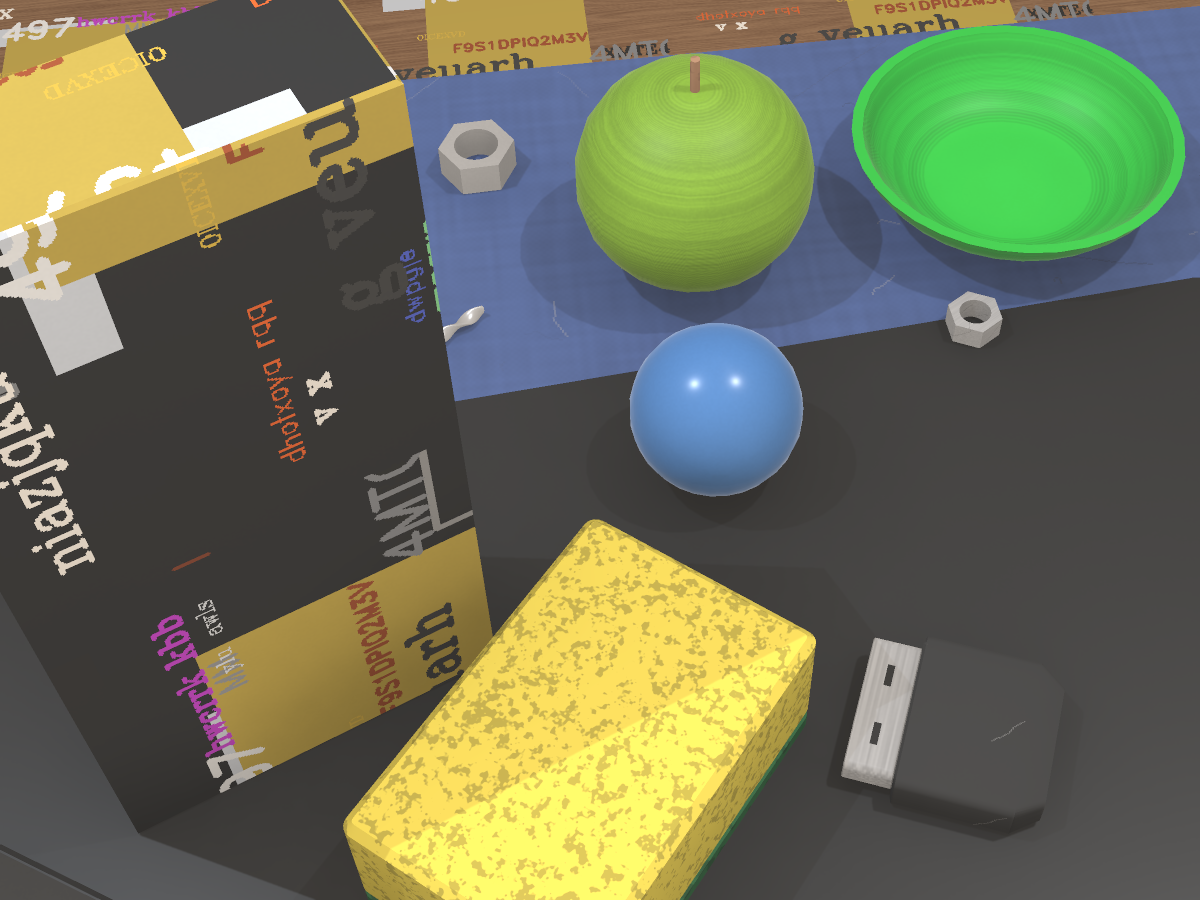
Tell me how far into the scene the point at <660, 122> sits, measured from the camera. Use cm. 44.7
Tell me how far into the scene the ball located at <716, 409> sits, measured from the camera. Use cm. 41.5
Tell me how far into the scene the bowl located at <1017, 142> sits, measured from the camera. Use cm. 51.4
Tell me how far into the scene the nut located at <977, 310> sits, measured from the camera. Use cm. 47.7
